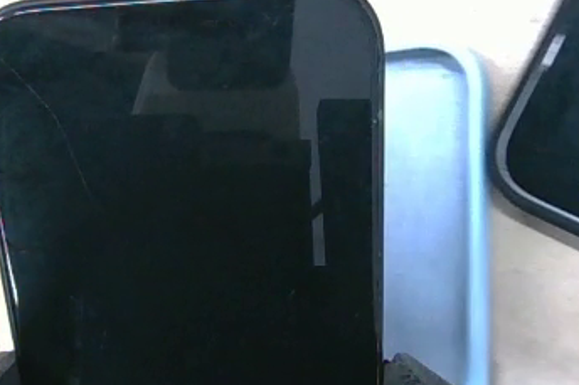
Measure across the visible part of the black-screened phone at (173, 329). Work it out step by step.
Actual span ≈ 6.9 cm
Edge pixels: (15, 341), (380, 315)
Span in the image = √((380 − 15)² + (341 − 315)²) = 366 px
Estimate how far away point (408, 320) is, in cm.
20.2
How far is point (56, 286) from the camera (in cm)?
13.5
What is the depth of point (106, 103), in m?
0.124
